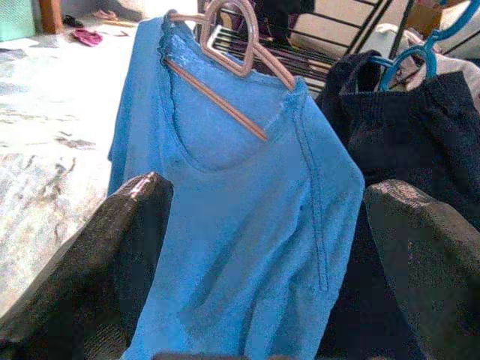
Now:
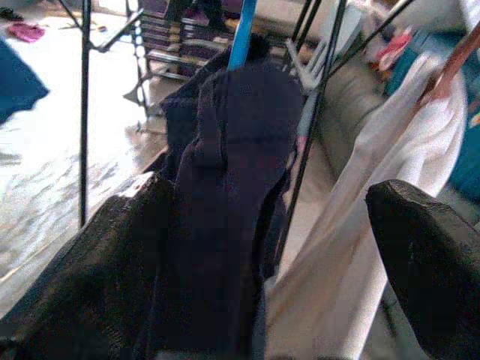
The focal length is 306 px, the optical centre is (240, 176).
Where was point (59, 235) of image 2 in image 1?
hidden
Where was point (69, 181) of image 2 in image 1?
hidden
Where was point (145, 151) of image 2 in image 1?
hidden
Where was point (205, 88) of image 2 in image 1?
moved
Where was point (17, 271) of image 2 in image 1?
hidden
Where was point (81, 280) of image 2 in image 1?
on the gripper
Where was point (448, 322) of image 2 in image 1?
on the gripper
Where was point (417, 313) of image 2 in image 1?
on the gripper
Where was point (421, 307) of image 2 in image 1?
on the gripper
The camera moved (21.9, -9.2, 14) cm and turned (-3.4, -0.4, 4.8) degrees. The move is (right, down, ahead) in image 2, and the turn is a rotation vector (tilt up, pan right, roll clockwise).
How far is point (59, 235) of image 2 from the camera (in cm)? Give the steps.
Same point in image 1: hidden, so can't triangulate
Estimated depth ≈ 91.2 cm
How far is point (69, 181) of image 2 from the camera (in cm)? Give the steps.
Same point in image 1: hidden, so can't triangulate
Estimated depth ≈ 107.5 cm
